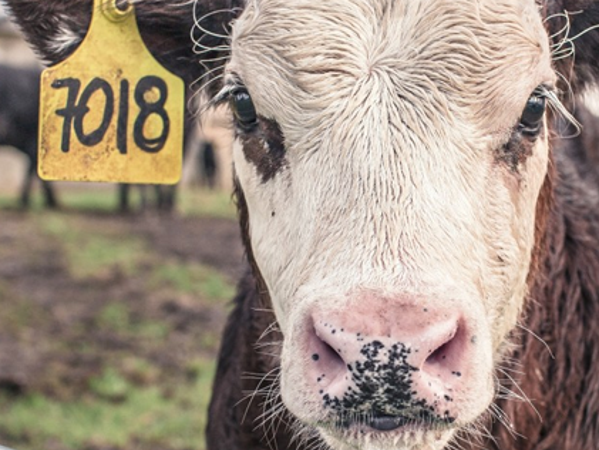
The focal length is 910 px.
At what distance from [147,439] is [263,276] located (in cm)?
304

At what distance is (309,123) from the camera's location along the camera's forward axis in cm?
171

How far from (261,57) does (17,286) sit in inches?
263

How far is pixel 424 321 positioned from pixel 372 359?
0.09 meters

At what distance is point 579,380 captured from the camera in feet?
6.98

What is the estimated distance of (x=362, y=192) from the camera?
5.00 feet

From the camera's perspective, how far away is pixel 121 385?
548cm

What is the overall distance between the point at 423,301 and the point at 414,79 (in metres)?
0.51

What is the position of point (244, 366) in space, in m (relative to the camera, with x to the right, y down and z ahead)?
(-0.13, 0.33, 2.18)

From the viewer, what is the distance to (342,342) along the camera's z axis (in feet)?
4.26

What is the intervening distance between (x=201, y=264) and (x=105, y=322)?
7.07 feet

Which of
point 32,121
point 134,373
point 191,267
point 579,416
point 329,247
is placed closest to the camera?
point 329,247

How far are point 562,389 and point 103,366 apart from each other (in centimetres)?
428

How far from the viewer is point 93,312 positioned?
726cm

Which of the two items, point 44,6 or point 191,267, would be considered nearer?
point 44,6

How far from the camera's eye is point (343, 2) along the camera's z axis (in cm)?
178

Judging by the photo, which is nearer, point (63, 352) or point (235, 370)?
point (235, 370)

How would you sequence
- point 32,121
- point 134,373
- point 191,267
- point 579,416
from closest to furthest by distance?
point 579,416 → point 134,373 → point 191,267 → point 32,121

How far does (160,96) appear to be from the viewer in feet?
6.96

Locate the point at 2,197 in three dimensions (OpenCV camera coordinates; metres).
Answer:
(-5.32, -0.50, 16.45)

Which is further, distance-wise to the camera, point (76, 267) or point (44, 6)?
point (76, 267)

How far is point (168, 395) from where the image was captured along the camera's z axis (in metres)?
5.43

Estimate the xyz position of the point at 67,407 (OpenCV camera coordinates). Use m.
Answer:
(-1.28, 1.01, 5.14)
